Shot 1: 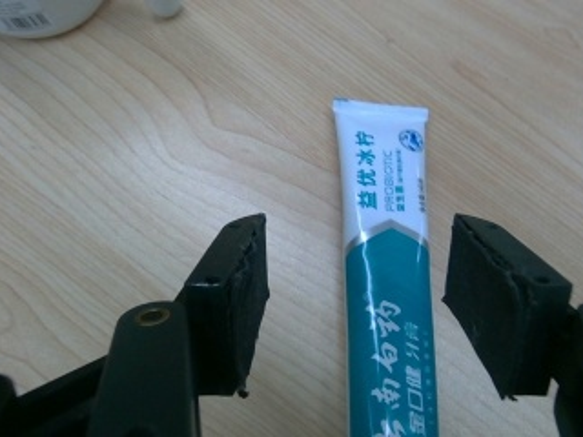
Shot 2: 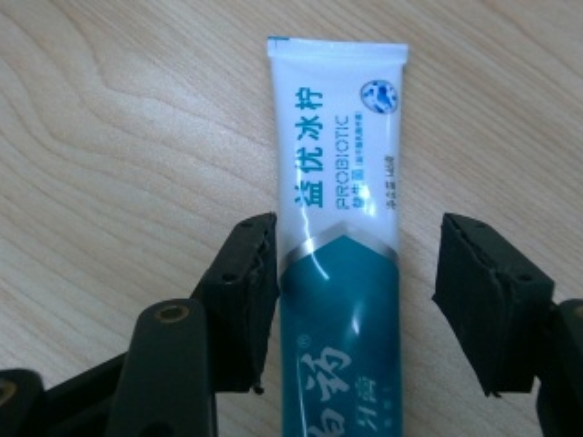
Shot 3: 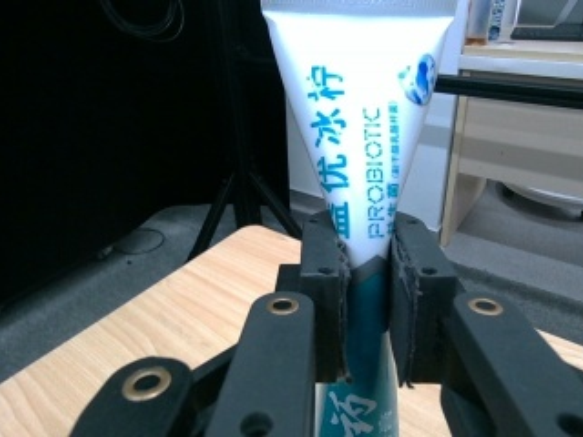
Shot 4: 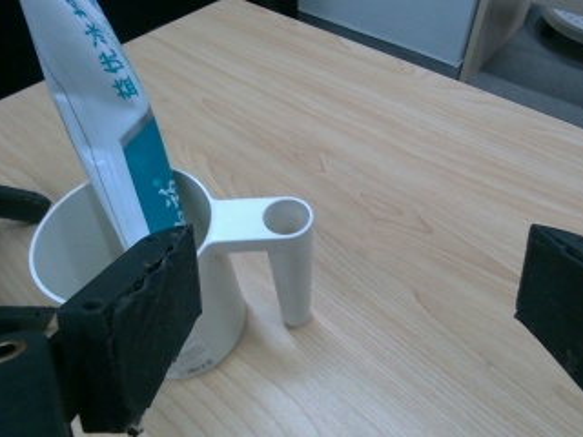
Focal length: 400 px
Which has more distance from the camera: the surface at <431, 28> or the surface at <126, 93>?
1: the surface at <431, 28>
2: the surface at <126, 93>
1

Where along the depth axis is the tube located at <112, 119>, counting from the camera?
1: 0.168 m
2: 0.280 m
1

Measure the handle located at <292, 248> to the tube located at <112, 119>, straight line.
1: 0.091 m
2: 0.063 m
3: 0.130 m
1

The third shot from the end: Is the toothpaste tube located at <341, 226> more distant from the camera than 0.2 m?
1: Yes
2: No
2

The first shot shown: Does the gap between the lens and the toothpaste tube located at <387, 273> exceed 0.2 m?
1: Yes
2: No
2

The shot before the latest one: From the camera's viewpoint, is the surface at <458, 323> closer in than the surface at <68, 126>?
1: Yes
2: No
1

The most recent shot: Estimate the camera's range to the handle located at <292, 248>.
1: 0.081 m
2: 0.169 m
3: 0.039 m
2

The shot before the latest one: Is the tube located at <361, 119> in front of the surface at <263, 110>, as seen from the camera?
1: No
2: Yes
2

